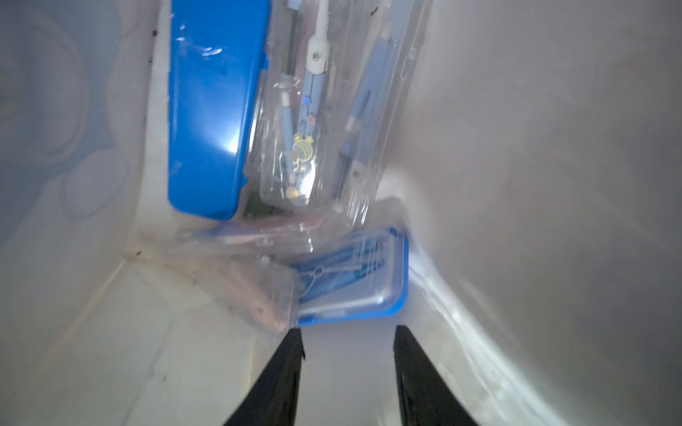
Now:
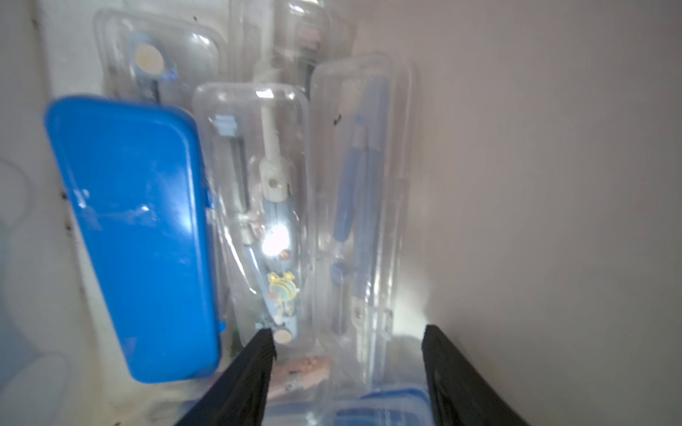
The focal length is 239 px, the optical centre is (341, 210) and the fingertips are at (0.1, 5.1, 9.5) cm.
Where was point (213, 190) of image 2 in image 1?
[270, 54]
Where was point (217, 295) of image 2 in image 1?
[249, 144]
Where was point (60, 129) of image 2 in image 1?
out of view
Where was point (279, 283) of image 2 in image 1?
[301, 144]
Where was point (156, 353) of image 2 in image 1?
[193, 184]
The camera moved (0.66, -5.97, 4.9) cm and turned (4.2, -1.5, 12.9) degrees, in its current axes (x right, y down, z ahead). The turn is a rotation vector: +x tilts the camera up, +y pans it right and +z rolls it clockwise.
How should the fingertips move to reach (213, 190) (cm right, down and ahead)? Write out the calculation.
Same point in image 1: (270, 54)
Lens distortion: small, but non-square pixels can throw off triangulation
Depth by eye: about 11.3 cm
Right of the camera = (x - centre x) * depth / focal length = (213 - 341) * 11.3 / 239 = -6.1 cm
Down from the camera = (y - centre y) * depth / focal length = (190 - 210) * 11.3 / 239 = -0.9 cm
Offset = (right, down, depth) - fingertips = (-6.1, -0.9, 11.3) - (0.1, 5.1, 9.5) = (-6.2, -6.0, 1.8) cm
Between the fingers? no
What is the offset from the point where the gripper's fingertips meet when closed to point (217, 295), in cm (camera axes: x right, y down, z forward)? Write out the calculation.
Same point in image 1: (249, 144)
Lens distortion: small, but non-square pixels can throw off triangulation
Depth by eye: about 12.7 cm
Right of the camera: about -6.6 cm
Down from the camera: about 4.2 cm
Offset = (right, down, depth) - fingertips = (-6.6, 4.2, 12.7) - (0.1, 5.1, 9.5) = (-6.7, -0.9, 3.2) cm
Between the fingers? no
